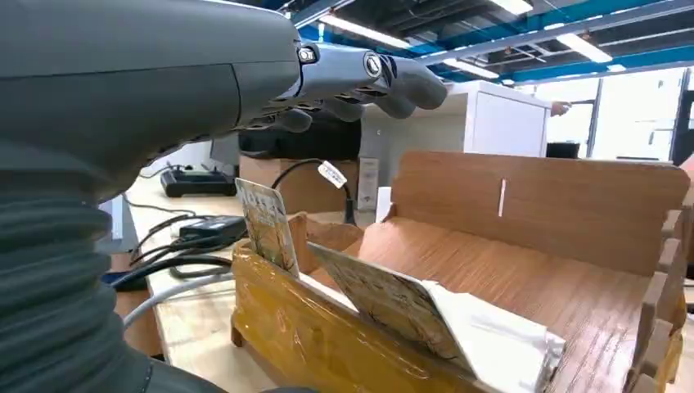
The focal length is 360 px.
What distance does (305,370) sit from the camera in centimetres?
18.0

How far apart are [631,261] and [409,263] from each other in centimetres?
13.0

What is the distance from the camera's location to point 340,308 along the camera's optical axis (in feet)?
0.52

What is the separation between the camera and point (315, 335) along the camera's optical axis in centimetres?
17.1

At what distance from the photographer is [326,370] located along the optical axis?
166 mm

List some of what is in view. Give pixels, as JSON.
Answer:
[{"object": "box wall", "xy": [540, 205]}]

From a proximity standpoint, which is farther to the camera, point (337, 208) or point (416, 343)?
point (337, 208)

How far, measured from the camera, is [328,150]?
0.80 m

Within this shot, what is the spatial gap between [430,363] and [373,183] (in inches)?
28.42

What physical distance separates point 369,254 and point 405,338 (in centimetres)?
15.2

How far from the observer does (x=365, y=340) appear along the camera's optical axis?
5.72 inches

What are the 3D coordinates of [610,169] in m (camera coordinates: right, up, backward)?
(0.153, 0.017, -0.202)

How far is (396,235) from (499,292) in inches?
4.03

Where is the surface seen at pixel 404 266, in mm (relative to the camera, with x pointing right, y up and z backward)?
(43, -48, -258)

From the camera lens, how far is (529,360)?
153 millimetres

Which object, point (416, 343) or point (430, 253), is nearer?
point (416, 343)

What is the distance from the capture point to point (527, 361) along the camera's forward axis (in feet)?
0.50
